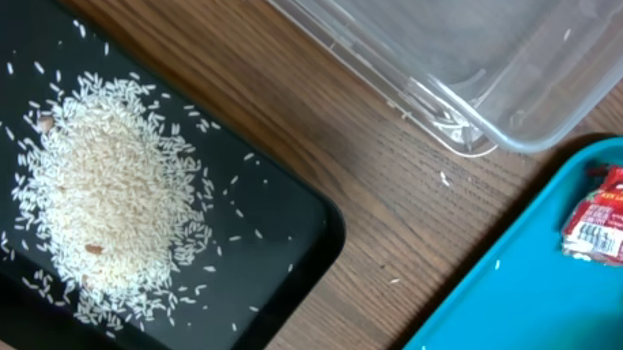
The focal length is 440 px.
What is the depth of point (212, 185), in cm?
28.0
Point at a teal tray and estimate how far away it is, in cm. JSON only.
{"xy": [533, 312], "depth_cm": 31.0}
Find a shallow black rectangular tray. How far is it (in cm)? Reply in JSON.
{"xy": [14, 26], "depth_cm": 25.5}
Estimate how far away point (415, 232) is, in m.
0.295
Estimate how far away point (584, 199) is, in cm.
27.2
